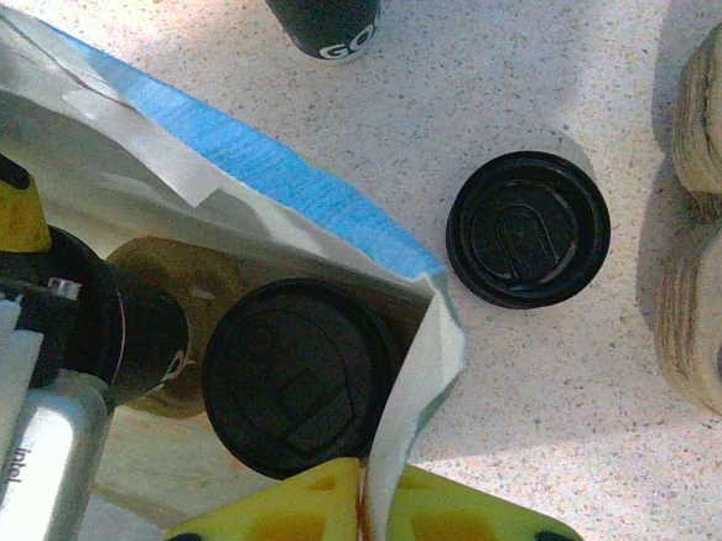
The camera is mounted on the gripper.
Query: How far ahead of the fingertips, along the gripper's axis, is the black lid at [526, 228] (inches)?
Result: 8.4 inches
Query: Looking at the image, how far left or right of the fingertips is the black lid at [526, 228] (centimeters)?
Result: right 10.0 centimeters
